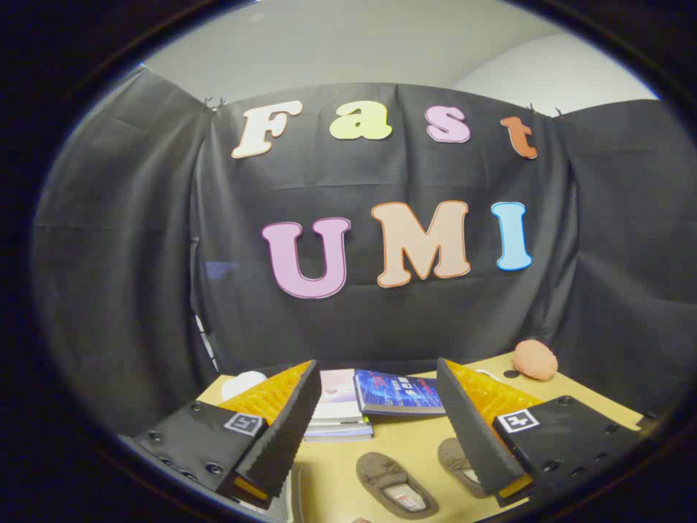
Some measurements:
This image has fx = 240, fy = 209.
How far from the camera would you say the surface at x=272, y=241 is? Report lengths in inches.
33.8
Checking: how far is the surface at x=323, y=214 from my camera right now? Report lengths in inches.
33.2
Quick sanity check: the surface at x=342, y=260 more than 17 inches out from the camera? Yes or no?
Yes.
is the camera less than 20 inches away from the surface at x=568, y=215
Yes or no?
No.
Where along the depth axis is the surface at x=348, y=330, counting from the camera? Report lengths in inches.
33.6
